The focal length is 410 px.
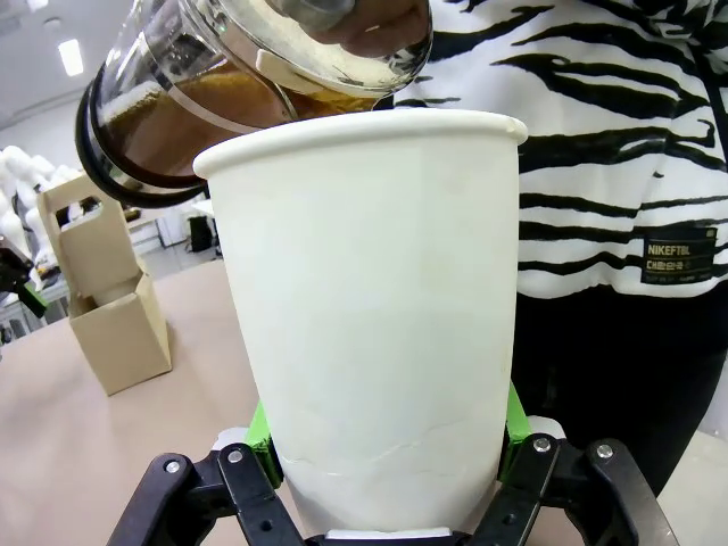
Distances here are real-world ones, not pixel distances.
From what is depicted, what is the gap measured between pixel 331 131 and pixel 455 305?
39 mm

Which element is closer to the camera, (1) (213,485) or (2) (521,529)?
(2) (521,529)

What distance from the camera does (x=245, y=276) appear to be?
8.3 centimetres

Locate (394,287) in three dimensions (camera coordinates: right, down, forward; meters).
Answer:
(0.005, 0.001, 0.074)

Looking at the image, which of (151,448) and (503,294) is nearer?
(503,294)

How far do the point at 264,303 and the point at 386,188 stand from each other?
0.034 metres

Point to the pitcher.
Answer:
(229, 80)

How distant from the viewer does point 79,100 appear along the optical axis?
4.561m

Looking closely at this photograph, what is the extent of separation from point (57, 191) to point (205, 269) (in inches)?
15.51

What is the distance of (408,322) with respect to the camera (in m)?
0.077

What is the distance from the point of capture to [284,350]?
8.4cm

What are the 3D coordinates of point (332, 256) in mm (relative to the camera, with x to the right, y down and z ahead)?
(-6, -4, 73)

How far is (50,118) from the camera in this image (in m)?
4.386

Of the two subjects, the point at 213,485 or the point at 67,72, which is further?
the point at 67,72

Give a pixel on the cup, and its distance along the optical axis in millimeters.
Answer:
(364, 308), 75 millimeters

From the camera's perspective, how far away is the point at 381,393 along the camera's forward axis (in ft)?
0.265

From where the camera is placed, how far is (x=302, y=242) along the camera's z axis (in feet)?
0.241

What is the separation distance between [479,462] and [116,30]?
455.5 cm

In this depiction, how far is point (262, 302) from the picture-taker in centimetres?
8.2
